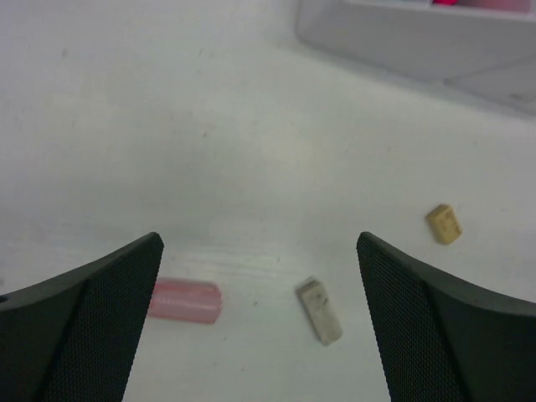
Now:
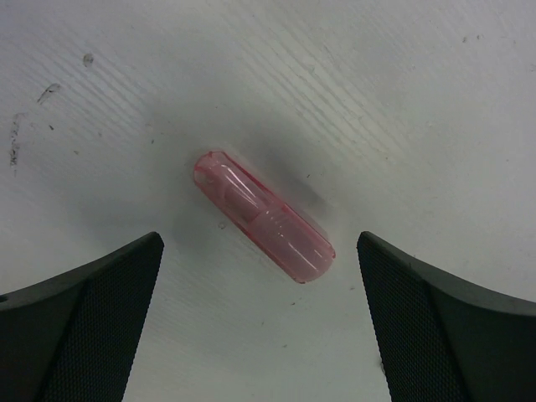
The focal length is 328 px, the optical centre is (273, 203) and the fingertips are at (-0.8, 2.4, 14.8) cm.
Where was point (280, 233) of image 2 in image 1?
[173, 302]
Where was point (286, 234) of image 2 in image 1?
[178, 300]
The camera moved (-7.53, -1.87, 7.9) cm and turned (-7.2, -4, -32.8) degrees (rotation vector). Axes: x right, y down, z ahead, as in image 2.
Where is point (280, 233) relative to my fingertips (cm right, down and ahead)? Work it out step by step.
Match in image 1: (173, 302)
Lens distortion: small
Without the rotation = (173, 302) rotated by (7.2, 4, 32.8) degrees = (173, 199)
Parallax in x = 173 − 280 = -107 px
Pixels from centre = 173 − 273 = -100 px
Depth = (focal length × move right − pixels from centre × move ahead) / parallax = (328 × (-7.53) − (-100) × 7.9) / (-107) = (-2469.84 − (-790)) / (-107) = -1679.84 / (-107) = 15.7 cm
Right of the camera = (x − centre x) × depth / focal length = (280 − 273) × 15.7 / 328 = 0.3 cm
Down from the camera = (y − centre y) × depth / focal length = (233 − 203) × 15.7 / 328 = 1.4 cm
Offset = (right, down, depth) − fingertips = (0.3, 1.4, 15.7) − (-0.8, 2.4, 14.8) = (1.1, -1.0, 0.9) cm
Between the fingers? maybe
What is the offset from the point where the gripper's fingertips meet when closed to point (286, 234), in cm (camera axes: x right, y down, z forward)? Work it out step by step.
Match in image 1: (178, 300)
Lens distortion: small
Without the rotation = (178, 300) rotated by (7.2, 4, 32.8) degrees = (178, 200)
Parallax in x = 178 − 286 = -108 px
Pixels from centre = 178 − 273 = -95 px
Depth = (focal length × move right − pixels from centre × move ahead) / parallax = (328 × (-7.53) − (-95) × 7.9) / (-108) = (-2469.84 − (-750.5)) / (-108) = -1719.34 / (-108) = 15.9 cm
Right of the camera = (x − centre x) × depth / focal length = (286 − 273) × 15.9 / 328 = 0.6 cm
Down from the camera = (y − centre y) × depth / focal length = (234 − 203) × 15.9 / 328 = 1.5 cm
Offset = (right, down, depth) − fingertips = (0.6, 1.5, 15.9) − (-0.8, 2.4, 14.8) = (1.4, -0.9, 1.1) cm
Between the fingers? maybe
